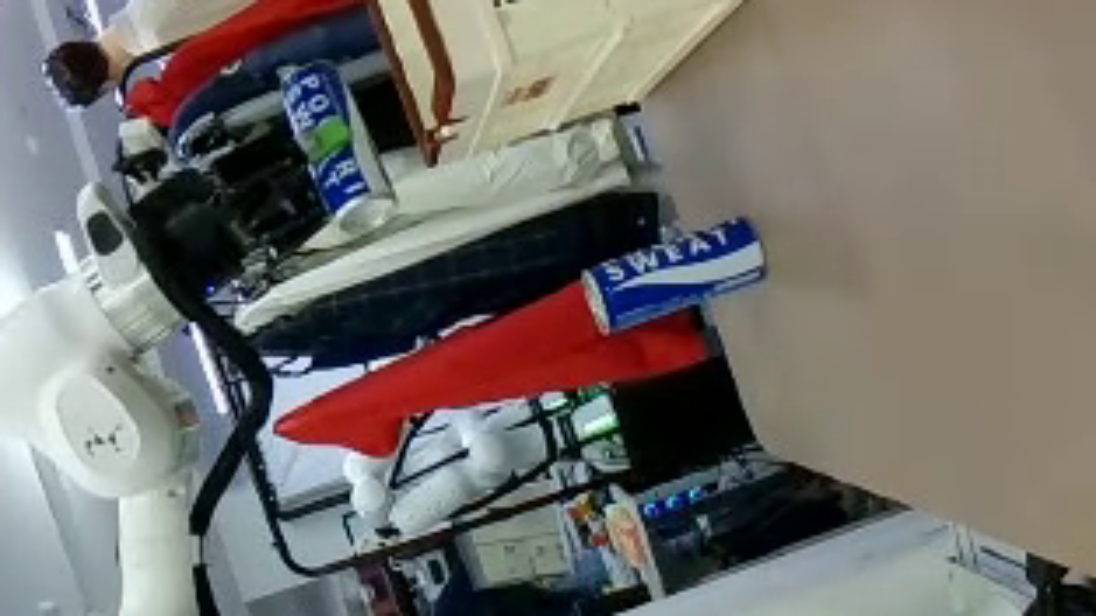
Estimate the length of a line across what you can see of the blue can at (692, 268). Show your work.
Physical span: about 13.7 cm
Edges: (589, 305), (758, 245)
Span in the image = sqrt((758 - 589)^2 + (305 - 245)^2) = 179 px
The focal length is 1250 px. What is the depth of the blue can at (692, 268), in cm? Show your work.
Depth = focal length * physical span / span in the image = 1250 * 13.7 / 179 = 95.7 cm
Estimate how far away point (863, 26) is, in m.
0.593
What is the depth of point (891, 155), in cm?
62.5
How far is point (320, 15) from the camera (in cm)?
204.9
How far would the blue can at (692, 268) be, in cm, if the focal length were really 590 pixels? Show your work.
Depth = focal length * physical span / span in the image = 590 * 13.7 / 179 = 45.2 cm
